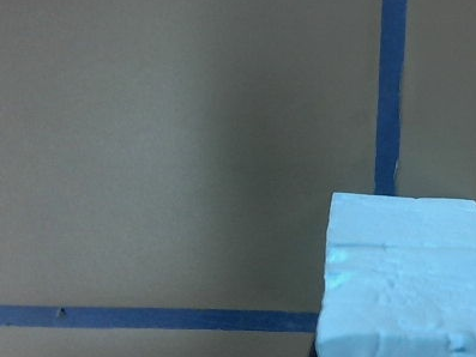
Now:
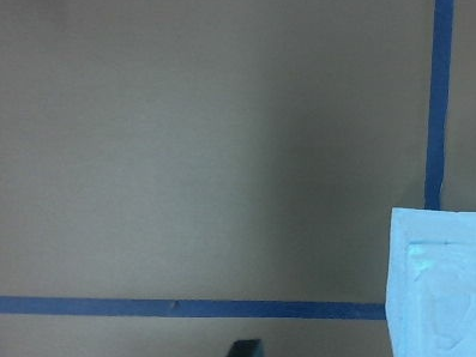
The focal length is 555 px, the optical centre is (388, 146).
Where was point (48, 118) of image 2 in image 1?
out of view
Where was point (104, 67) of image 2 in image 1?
out of view
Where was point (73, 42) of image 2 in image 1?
out of view
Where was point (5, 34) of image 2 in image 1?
out of view
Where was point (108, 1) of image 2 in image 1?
out of view
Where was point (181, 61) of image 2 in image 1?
out of view
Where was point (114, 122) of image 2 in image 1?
out of view
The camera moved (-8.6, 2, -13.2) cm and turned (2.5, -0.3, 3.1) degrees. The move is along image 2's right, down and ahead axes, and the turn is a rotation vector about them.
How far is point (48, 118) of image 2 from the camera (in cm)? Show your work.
Same point in image 1: out of view, so can't triangulate
Depth by eye ≈ 30.0 cm
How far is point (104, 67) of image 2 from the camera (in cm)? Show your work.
Same point in image 1: out of view, so can't triangulate
Depth by eye ≈ 29.8 cm
